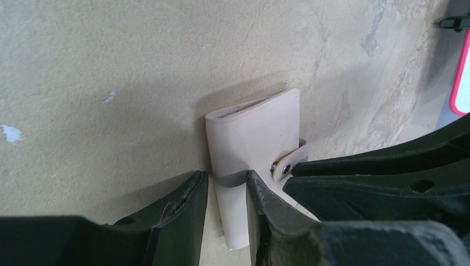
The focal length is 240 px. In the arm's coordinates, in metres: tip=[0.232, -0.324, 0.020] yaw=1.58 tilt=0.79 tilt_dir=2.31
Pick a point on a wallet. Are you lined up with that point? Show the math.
Wallet: pixel (255, 142)
Spot straight below the gripper: (226, 175)
Gap right in the picture ≈ 0.020 m
Gap up in the picture ≈ 0.019 m
Picture right, in the arm's axes = (cos(yaw), sin(yaw)) = (cos(1.58), sin(1.58)) = (-0.009, 1.000)
Picture up, in the arm's axes = (-sin(yaw), cos(yaw)) = (-1.000, -0.009)
Move = gap right × picture right + gap up × picture up = 0.020 × (-0.009, 1.000) + 0.019 × (-1.000, -0.009) = (-0.019, 0.020) m
Goal = tip + move = (0.232, -0.324) + (-0.019, 0.020) = (0.213, -0.304) m
Distance to move = √((-0.019)² + 0.020²) = 0.028 m
Lined up (within 0.02 m)? 0.028 ≥ 0.02, so no
